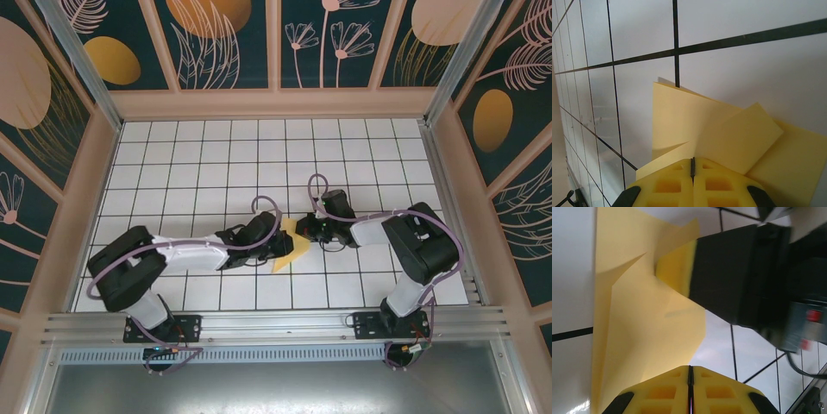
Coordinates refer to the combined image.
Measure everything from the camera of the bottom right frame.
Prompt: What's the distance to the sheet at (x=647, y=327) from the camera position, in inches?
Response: 5 inches

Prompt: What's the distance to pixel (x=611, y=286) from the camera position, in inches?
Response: 4 inches

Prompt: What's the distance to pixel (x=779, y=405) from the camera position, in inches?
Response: 10 inches

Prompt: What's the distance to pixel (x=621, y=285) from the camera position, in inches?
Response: 5 inches

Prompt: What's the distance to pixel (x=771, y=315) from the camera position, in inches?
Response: 4 inches

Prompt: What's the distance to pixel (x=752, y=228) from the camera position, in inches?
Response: 4 inches

